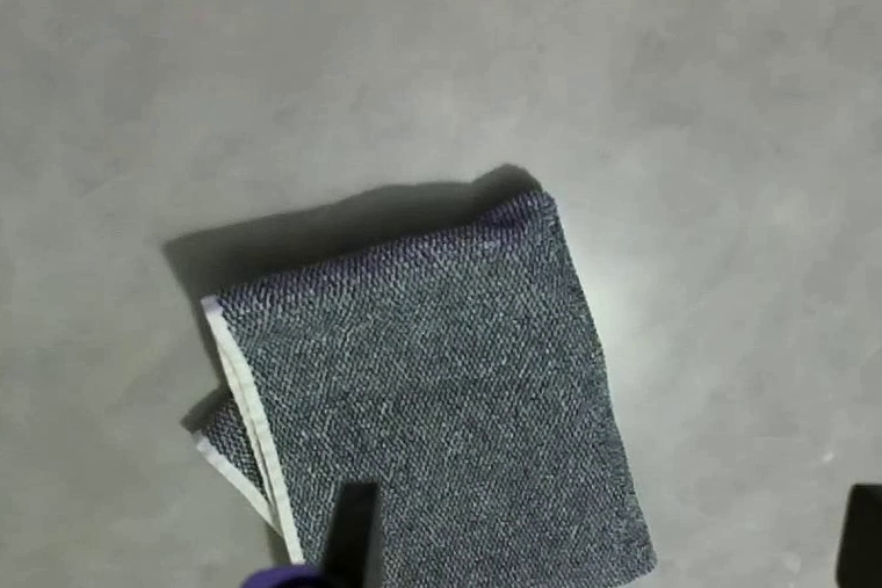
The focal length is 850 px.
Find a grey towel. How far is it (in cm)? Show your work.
Pixel: (413, 350)
Endpoints: (244, 493), (604, 377)
Span in the image = sqrt((604 - 244)**2 + (493 - 377)**2) = 378 px
True span ~ 21.3 cm
Depth = focal length * true span / span in the image = 850 * 21.3 / 378 = 47.9 cm
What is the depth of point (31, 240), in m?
0.42
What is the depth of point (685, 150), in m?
0.47
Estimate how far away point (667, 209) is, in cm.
48.4
